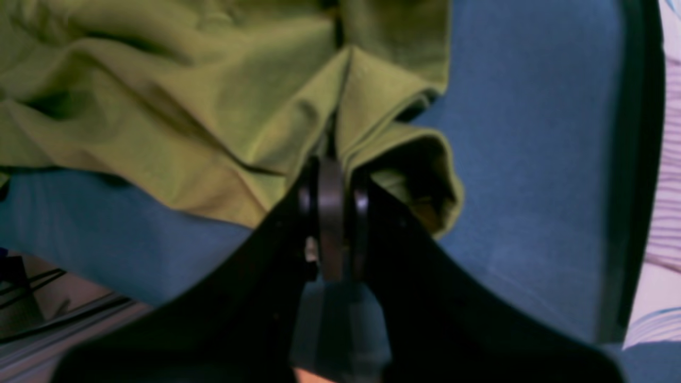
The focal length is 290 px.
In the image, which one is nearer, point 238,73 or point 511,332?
point 511,332

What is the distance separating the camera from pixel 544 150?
0.093 m

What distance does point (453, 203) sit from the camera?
0.337ft

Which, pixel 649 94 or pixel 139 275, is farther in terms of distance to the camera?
pixel 139 275

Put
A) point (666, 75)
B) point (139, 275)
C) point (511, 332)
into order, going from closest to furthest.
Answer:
point (511, 332), point (666, 75), point (139, 275)

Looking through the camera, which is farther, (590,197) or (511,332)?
(590,197)

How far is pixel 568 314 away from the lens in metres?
0.097

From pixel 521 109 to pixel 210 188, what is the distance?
4.78 inches

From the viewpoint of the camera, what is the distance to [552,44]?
0.088 meters

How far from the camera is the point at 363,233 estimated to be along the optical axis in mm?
89

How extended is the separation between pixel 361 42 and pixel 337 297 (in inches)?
4.01

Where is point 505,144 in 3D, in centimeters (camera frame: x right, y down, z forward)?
(5.5, -1.6, 9.7)

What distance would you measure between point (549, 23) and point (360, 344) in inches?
5.35

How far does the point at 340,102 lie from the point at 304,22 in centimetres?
3.2

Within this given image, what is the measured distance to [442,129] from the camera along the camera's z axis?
3.91 inches

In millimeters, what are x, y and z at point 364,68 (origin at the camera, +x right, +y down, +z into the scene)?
(8, -41, 97)

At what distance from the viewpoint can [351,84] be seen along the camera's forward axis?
0.099m

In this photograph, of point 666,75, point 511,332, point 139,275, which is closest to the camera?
point 511,332

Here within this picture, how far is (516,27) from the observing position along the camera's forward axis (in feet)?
0.299

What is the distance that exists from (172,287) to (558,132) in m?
0.209

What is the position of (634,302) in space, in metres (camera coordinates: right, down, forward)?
(0.092, 0.034, 0.089)

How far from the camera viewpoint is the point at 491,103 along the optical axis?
97 mm

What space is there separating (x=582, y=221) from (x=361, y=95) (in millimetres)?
82
